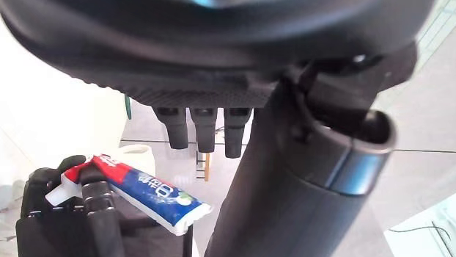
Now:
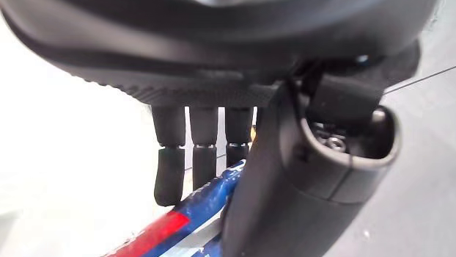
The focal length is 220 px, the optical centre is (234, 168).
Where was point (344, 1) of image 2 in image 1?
on the gripper
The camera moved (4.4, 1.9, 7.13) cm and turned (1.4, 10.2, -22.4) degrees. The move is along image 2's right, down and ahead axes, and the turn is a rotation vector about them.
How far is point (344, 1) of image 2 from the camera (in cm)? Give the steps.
Same point in image 1: it moves with the camera, so can't triangulate
Depth by eye ≈ 4.0 cm
